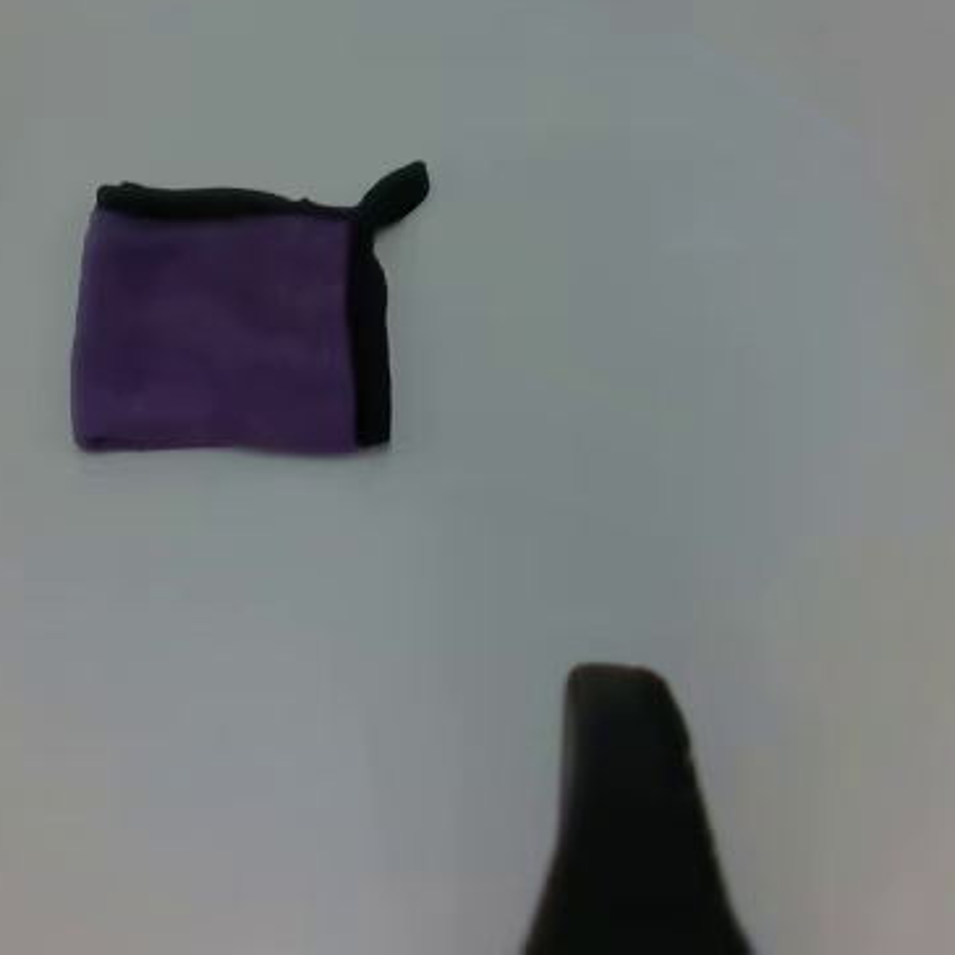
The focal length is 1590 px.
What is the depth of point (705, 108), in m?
0.644
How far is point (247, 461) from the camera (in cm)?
55.7
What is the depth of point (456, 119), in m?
0.642
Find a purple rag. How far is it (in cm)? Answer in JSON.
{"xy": [234, 307], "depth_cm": 58.0}
